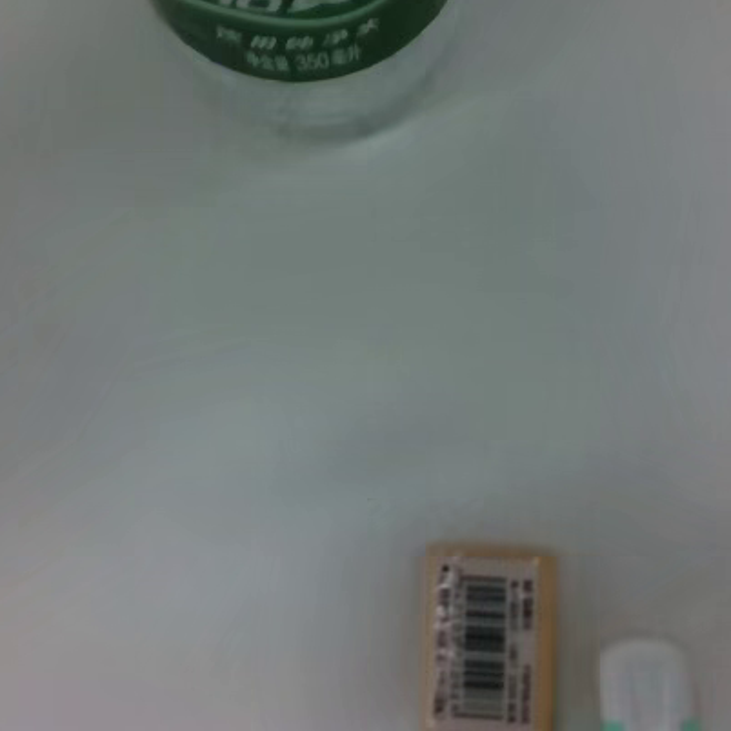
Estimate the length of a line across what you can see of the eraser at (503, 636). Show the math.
Real size ≈ 2.1 cm
Endpoints: (424, 636), (555, 636)
Size in pixels = 555 - 424 = 131 px
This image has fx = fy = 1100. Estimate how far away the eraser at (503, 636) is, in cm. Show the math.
Depth = focal length × real size / size in pixels = 1100 × 2.1 / 131 = 17.6 cm
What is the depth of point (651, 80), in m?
0.218
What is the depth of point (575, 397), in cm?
20.4
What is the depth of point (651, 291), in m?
0.208
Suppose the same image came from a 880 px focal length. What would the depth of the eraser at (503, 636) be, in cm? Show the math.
Depth = focal length × real size / size in pixels = 880 × 2.1 / 131 = 14.1 cm
